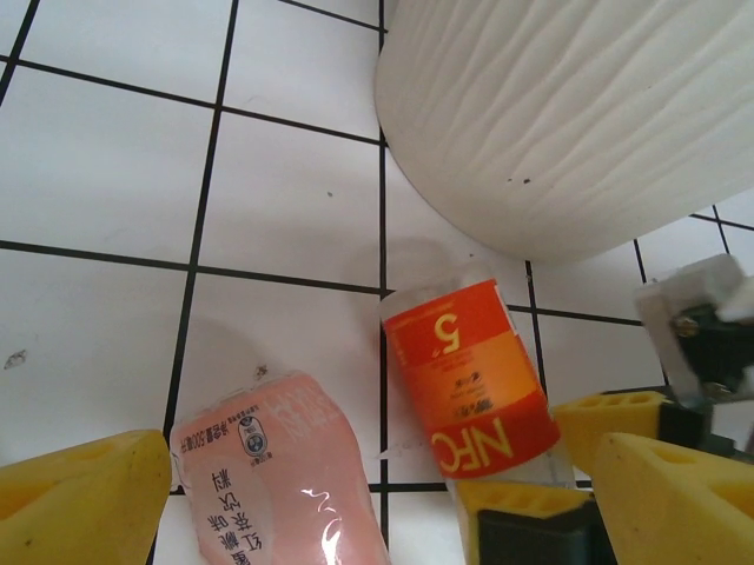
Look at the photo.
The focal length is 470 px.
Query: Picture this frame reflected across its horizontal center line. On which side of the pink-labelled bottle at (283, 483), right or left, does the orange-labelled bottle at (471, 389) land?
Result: Right
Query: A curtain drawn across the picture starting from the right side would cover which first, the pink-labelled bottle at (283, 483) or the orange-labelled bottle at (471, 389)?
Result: The orange-labelled bottle
